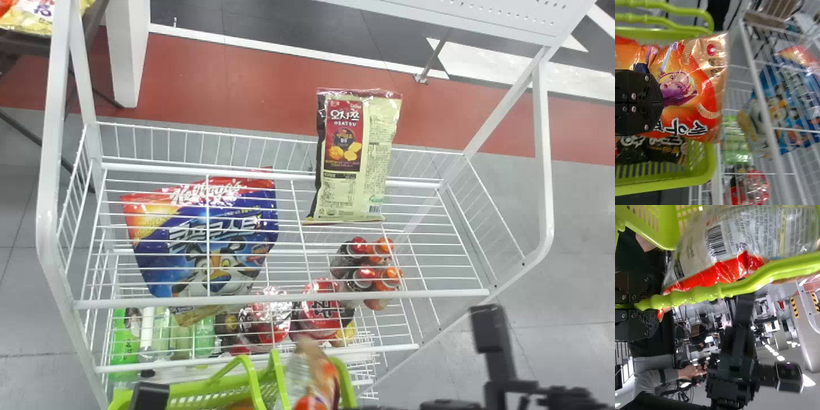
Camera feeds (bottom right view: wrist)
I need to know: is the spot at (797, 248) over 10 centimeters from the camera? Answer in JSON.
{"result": true}
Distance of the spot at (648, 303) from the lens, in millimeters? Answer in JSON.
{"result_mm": 151}
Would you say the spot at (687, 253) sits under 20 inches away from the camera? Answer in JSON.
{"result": true}
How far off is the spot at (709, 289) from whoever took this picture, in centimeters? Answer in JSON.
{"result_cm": 13.7}
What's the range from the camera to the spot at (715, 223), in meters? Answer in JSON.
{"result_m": 0.188}
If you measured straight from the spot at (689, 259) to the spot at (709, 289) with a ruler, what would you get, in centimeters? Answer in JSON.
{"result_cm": 7.8}
